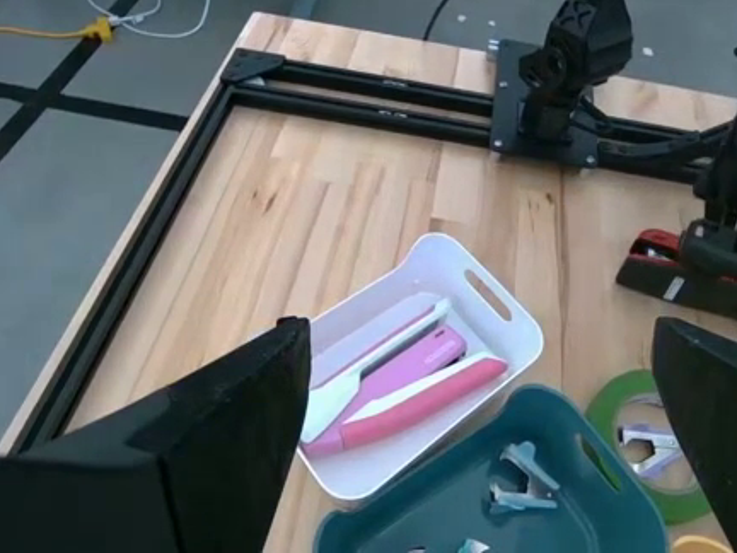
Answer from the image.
**If the gripper visits the green tape roll and then comes home, is the outward part of the trip rightward as seen from the wrist camera?
a) no
b) yes**
b

**Tracing a straight line with your finger from the green tape roll toward the pink stapler, do you move left or right?
a) left
b) right**
a

